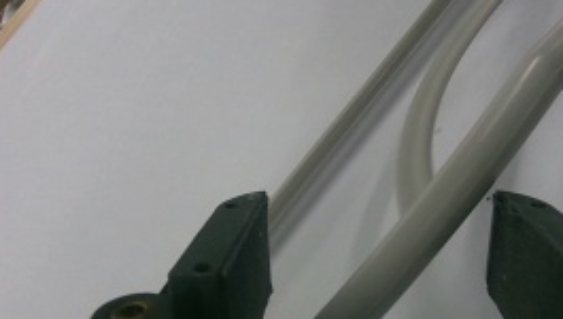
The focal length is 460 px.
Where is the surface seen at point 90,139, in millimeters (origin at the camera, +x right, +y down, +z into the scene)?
(-105, -11, 275)

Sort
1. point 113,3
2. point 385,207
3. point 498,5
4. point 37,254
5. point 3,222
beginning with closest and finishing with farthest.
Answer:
point 385,207, point 498,5, point 37,254, point 3,222, point 113,3

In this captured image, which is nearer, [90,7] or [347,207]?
[347,207]

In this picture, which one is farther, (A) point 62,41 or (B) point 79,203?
(A) point 62,41

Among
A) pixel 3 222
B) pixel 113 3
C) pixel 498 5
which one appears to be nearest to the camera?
pixel 498 5

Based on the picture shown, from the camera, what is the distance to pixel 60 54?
35.1 cm

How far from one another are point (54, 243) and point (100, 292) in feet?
0.164

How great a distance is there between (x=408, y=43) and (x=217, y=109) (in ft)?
0.320

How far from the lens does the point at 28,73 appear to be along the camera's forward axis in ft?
1.178

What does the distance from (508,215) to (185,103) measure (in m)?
0.193

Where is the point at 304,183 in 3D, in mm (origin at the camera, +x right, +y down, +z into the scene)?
(10, 10, 184)

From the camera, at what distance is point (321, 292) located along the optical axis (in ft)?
0.509

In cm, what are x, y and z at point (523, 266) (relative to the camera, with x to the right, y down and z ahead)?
(4.7, 2.1, 8.2)

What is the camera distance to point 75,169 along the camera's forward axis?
0.266 meters

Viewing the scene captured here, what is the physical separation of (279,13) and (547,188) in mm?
170

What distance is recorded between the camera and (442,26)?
0.194m

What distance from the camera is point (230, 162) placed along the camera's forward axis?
0.694ft

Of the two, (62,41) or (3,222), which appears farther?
(62,41)

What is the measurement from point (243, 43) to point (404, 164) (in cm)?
13.0

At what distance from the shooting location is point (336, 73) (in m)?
0.210

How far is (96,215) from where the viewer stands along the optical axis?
0.236 meters

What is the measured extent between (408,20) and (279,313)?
0.139 meters

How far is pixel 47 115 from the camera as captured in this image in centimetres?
31.3
